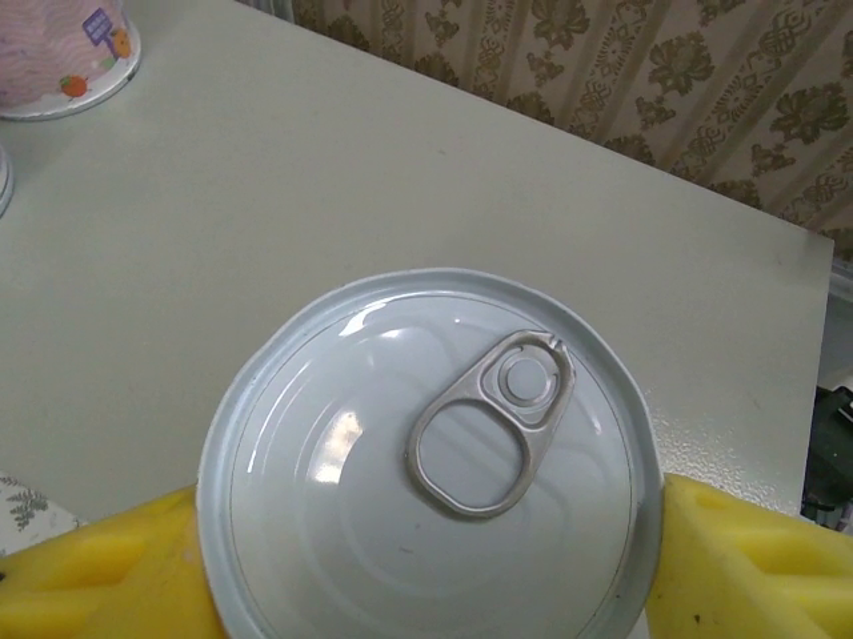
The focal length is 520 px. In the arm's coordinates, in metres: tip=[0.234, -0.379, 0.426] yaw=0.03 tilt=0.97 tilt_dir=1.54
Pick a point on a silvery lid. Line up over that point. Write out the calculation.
Silvery lid: at (431, 462)
Going straight down, the gripper lands at: (441, 510)
Gap right in the image ≈ -0.002 m
Gap up in the image ≈ 0.005 m
Image right, in the arm's axes = (cos(yaw), sin(yaw)) = (cos(0.03), sin(0.03)) = (1.000, 0.030)
Image up, in the arm's axes = (-sin(yaw), cos(yaw)) = (-0.030, 1.000)
Move = gap right × image right + gap up × image up = -0.002 × (1.000, 0.030) + 0.005 × (-0.030, 1.000) = (-0.002, 0.005) m
Goal = tip + move = (0.234, -0.379) + (-0.002, 0.005) = (0.232, -0.374) m
Length of the move = √((-0.002)² + 0.005²) = 0.005 m
Lined up to begin with (within 0.02 m)? 0.005 < 0.02, so yes
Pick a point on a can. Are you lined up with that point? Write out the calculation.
Can: at (69, 52)
Going straight down, the gripper lands at: (441, 510)
Gap right in the image ≈ -0.132 m
Gap up in the image ≈ 0.165 m
Image right, in the arm's axes = (cos(yaw), sin(yaw)) = (cos(0.03), sin(0.03)) = (1.000, 0.030)
Image up, in the arm's axes = (-sin(yaw), cos(yaw)) = (-0.030, 1.000)
Move = gap right × image right + gap up × image up = -0.132 × (1.000, 0.030) + 0.165 × (-0.030, 1.000) = (-0.137, 0.161) m
Goal = tip + move = (0.234, -0.379) + (-0.137, 0.161) = (0.097, -0.218) m
Length of the move = √((-0.137)² + 0.161²) = 0.211 m
Lined up (within 0.02 m)? 0.211 ≥ 0.02, so no
